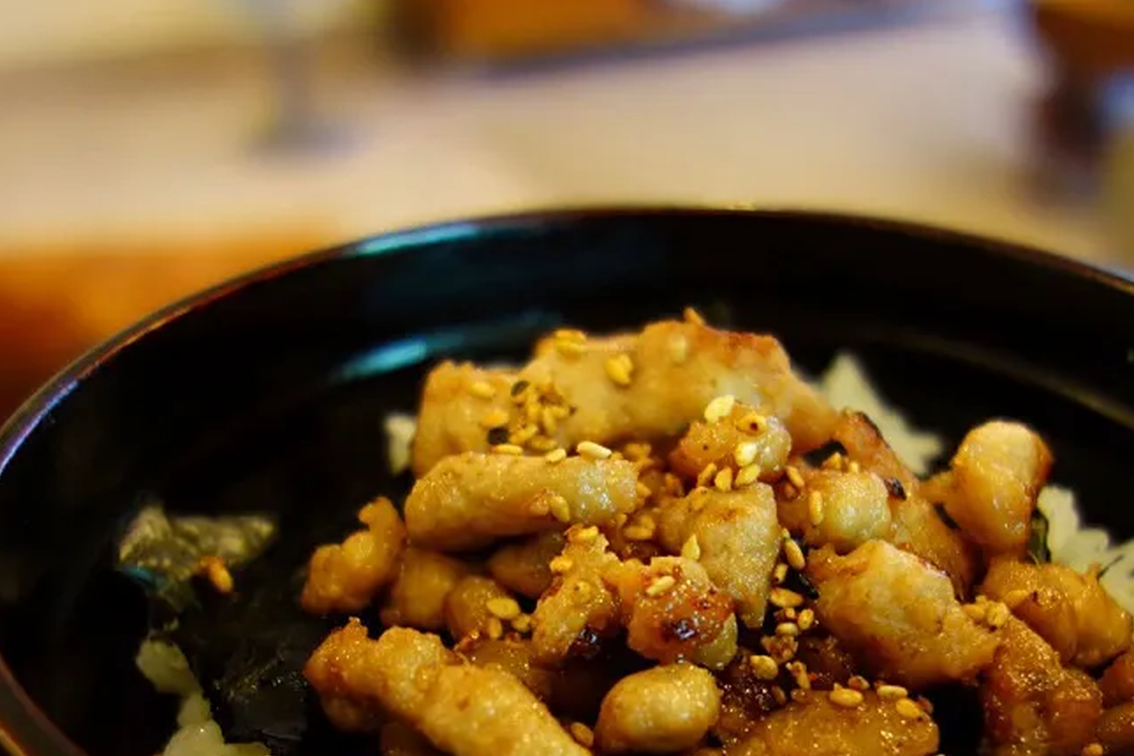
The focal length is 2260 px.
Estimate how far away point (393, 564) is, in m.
0.242
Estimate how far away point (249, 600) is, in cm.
25.4
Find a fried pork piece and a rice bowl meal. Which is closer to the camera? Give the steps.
Fried pork piece: at (615, 392), depth ≈ 24.9 cm
Rice bowl meal: at (691, 656), depth ≈ 21.9 cm
Depths: 21.9 < 24.9
Closer: rice bowl meal
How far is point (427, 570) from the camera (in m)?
0.238
